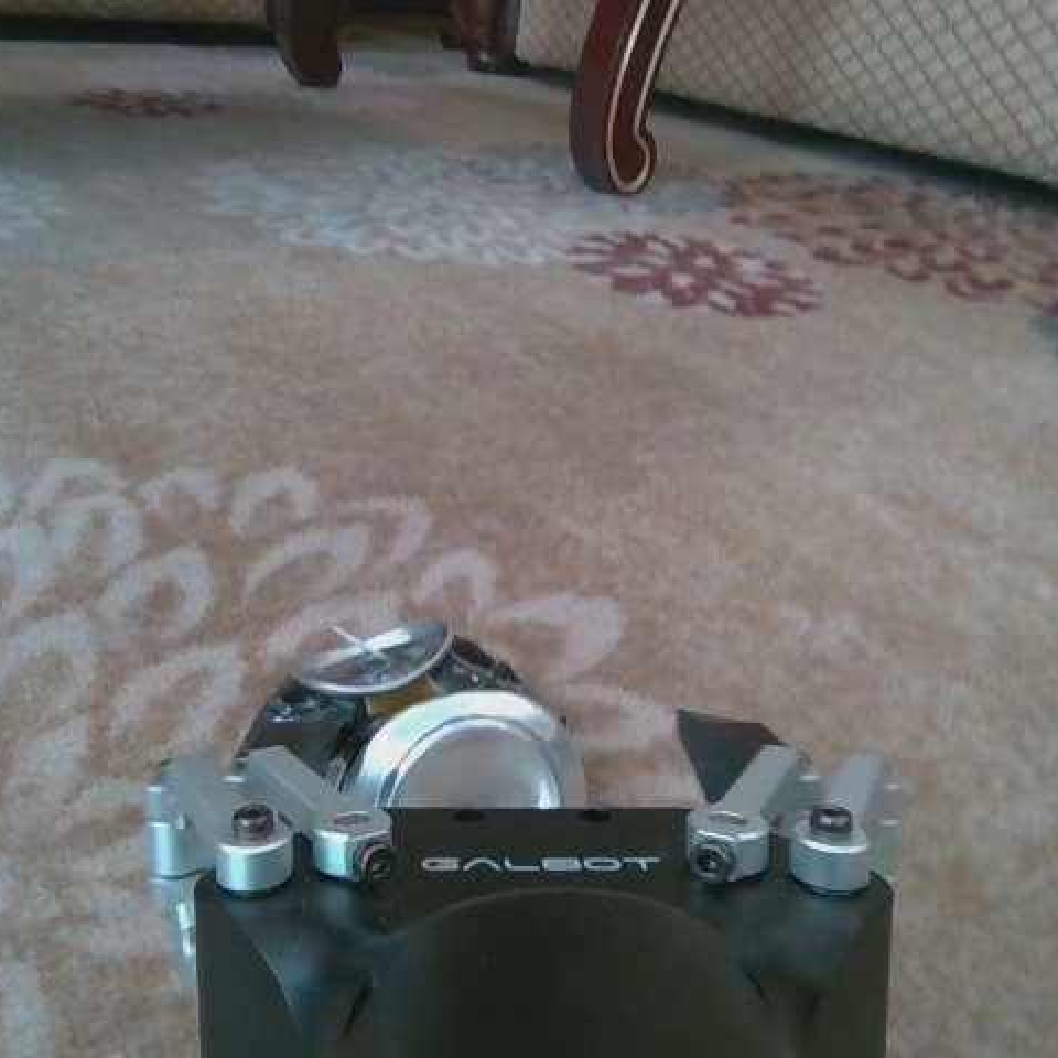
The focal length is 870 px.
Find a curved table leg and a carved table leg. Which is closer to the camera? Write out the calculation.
Curved table leg: at (613, 144), depth ≈ 90.0 cm
Carved table leg: at (309, 54), depth ≈ 135.1 cm
Depths: 90.0 < 135.1
Closer to the camera: curved table leg
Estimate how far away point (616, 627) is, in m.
0.329
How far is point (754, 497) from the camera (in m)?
0.423
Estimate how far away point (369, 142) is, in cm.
103.9
